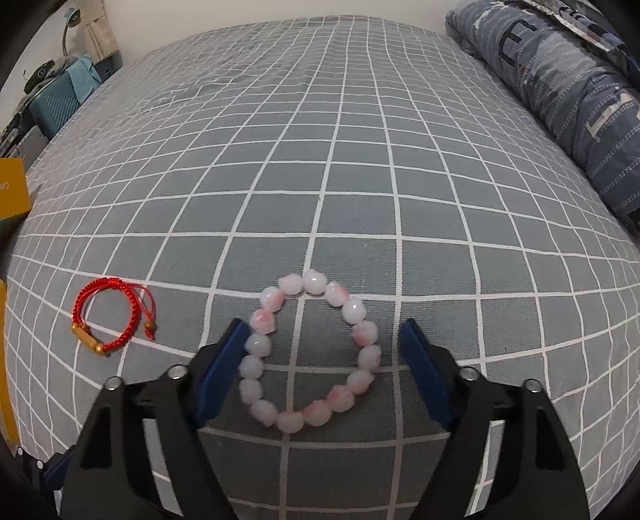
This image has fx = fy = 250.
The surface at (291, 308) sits 118 millimetres from the camera.
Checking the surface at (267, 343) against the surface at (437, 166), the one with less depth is the surface at (267, 343).
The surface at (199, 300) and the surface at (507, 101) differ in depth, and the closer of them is the surface at (199, 300).
